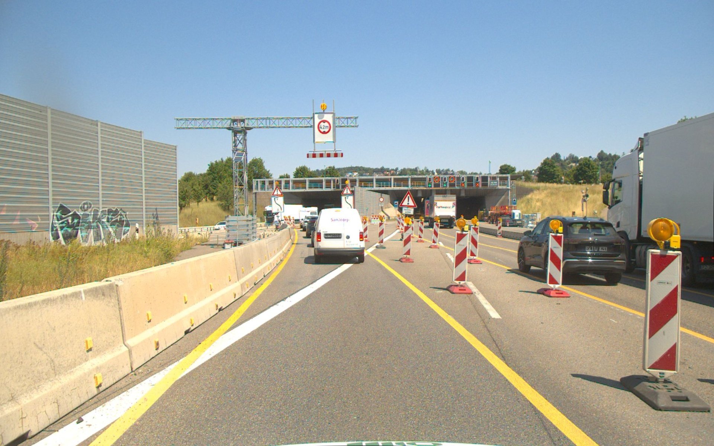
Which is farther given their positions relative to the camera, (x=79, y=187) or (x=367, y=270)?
(x=79, y=187)

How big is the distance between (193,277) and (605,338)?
227 inches

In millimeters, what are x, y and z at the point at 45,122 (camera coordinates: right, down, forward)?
(-13305, -3874, 25181)

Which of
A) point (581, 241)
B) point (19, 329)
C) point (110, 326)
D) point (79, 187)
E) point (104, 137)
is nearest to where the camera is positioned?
point (19, 329)

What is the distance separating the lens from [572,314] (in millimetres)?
9903

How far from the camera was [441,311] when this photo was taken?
10128mm

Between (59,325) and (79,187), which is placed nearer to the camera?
(59,325)

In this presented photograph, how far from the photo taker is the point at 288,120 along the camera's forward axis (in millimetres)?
33548

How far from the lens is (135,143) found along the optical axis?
107 feet

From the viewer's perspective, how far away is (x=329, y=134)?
33.4 metres

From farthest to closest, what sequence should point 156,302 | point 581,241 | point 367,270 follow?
point 367,270 → point 581,241 → point 156,302

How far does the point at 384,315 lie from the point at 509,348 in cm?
279

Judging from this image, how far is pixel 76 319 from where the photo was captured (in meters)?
5.01

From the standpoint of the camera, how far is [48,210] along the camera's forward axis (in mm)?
25387

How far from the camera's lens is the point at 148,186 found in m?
34.0

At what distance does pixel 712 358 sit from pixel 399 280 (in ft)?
29.3

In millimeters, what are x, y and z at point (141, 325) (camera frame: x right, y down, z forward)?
(-2410, 1104, 6550)

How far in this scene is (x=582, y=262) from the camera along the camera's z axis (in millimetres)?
13657

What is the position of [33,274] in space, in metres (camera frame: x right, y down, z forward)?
(-7.17, 1.13, 13.05)

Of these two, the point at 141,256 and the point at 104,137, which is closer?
the point at 141,256

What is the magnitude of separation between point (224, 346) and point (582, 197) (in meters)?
63.4

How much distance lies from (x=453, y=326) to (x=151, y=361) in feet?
14.0

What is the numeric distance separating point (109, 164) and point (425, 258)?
57.1ft
